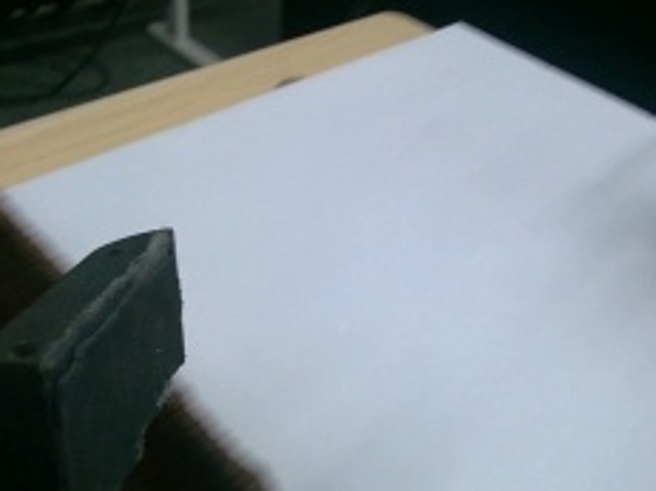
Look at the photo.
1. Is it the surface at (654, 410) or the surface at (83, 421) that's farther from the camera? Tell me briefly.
The surface at (654, 410), by depth.
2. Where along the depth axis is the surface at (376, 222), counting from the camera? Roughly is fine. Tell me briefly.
It's 45 cm away.
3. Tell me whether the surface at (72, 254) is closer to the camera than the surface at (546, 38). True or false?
true
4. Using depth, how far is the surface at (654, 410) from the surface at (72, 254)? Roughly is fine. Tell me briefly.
It's about 36 cm.
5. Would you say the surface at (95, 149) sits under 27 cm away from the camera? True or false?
false
